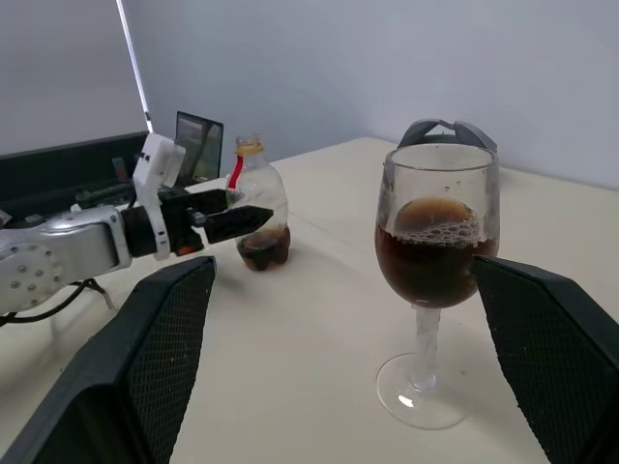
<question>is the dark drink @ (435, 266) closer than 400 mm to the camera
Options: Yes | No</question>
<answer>Yes</answer>
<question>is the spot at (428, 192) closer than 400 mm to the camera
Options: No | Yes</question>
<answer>Yes</answer>
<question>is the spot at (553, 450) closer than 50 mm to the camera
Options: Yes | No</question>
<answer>No</answer>
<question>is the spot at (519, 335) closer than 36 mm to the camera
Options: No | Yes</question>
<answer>No</answer>
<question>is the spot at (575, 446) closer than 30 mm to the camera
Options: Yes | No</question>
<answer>No</answer>
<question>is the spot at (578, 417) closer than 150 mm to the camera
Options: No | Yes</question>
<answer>Yes</answer>
